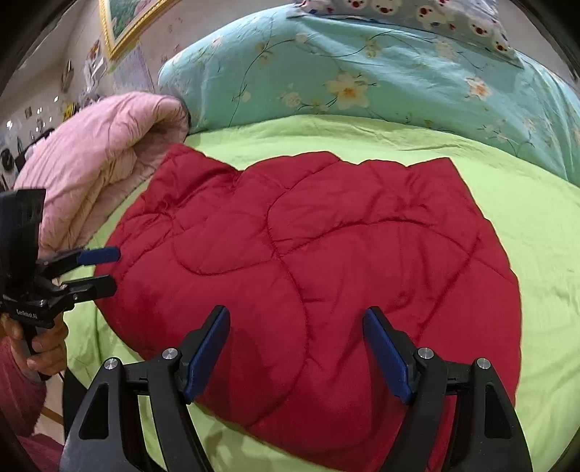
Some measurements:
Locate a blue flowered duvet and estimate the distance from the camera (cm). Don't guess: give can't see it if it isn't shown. (362, 73), 36.4 centimetres
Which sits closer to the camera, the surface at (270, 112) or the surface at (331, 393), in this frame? The surface at (331, 393)
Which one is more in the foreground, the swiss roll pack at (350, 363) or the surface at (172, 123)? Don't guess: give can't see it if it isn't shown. can't see it
